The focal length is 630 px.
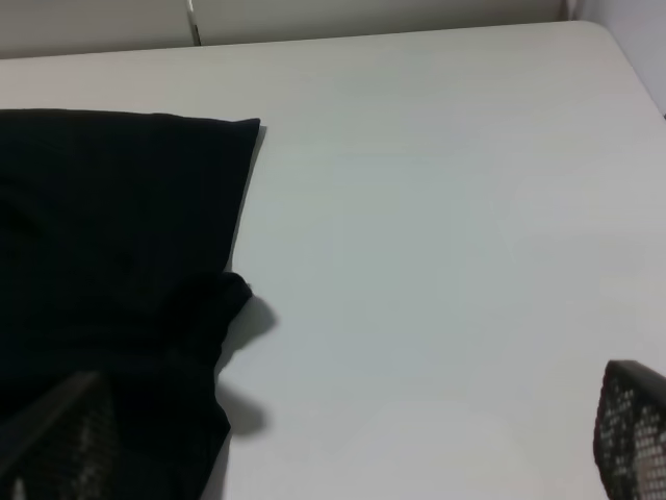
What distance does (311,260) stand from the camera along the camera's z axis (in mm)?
480

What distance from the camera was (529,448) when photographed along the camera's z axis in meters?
0.380

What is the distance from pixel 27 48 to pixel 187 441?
1.725 ft

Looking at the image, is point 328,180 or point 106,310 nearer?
point 106,310

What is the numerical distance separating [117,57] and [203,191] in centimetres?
25.5

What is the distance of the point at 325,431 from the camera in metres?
0.392

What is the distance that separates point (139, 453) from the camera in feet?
1.249

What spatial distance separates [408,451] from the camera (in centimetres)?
38.2

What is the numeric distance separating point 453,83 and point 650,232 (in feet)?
0.775

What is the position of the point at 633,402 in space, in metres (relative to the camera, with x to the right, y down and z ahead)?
(0.048, 0.025, 0.103)

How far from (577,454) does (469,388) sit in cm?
7.2

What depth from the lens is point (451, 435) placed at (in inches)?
15.24

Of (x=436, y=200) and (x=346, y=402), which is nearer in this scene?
(x=346, y=402)

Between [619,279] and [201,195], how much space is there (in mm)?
325

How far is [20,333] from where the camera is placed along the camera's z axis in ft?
1.411

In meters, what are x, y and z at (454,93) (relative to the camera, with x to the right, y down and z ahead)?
(0.114, -0.151, 0.611)

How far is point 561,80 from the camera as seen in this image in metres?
0.619

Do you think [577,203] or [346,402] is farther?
[577,203]

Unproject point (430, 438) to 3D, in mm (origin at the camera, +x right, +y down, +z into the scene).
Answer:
(58, 114, 387)

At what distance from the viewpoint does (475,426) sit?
391mm

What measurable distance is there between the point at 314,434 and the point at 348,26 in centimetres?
48.1
